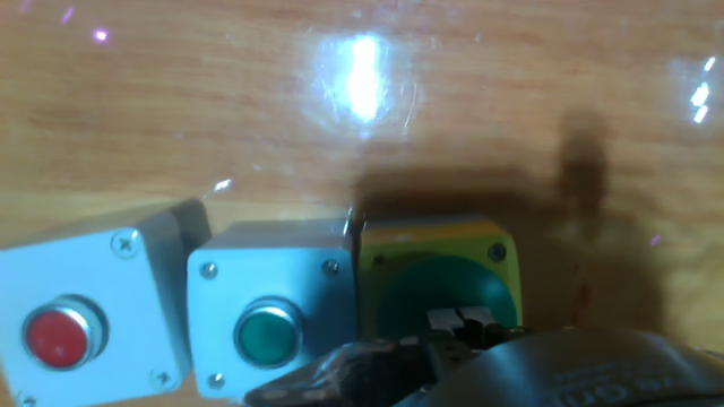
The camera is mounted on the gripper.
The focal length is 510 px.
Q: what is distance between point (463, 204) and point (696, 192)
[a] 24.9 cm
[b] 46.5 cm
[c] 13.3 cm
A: c
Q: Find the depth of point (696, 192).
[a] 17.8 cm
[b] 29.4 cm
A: b
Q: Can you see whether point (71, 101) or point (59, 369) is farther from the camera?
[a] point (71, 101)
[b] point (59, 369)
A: a
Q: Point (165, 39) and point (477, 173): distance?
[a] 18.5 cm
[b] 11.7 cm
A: a
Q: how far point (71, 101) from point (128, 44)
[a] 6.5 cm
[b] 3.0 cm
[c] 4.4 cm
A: c
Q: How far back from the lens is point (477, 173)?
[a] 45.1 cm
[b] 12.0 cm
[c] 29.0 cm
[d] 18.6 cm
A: c
